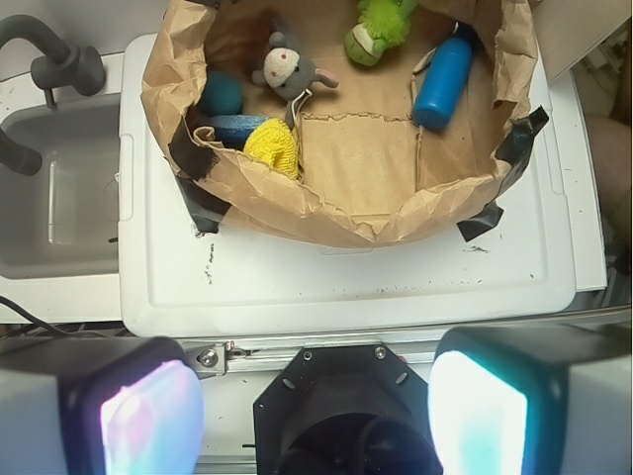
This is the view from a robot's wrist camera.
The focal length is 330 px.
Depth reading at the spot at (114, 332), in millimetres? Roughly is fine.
approximately 301 mm
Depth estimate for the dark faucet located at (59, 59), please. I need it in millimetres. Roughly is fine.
approximately 283 mm
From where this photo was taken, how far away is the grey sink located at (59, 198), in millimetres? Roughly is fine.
approximately 362 mm
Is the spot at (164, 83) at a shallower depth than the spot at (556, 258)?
yes
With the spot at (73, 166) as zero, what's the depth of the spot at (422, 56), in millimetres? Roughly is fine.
approximately -71 mm
